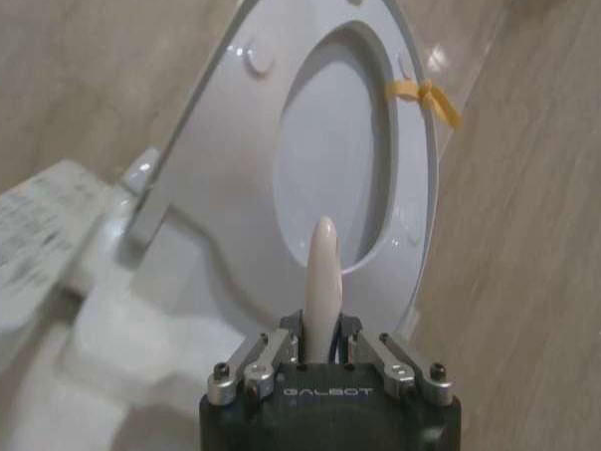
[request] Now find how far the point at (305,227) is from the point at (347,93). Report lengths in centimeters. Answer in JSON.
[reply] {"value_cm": 18.8}
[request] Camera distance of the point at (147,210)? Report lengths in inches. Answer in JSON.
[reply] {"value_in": 13.8}
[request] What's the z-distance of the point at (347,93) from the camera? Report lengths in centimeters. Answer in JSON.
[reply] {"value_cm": 53.0}
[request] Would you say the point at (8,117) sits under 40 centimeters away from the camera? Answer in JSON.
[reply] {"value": false}
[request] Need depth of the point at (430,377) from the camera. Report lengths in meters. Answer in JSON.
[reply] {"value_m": 0.120}
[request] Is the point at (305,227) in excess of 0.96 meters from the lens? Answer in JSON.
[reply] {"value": false}
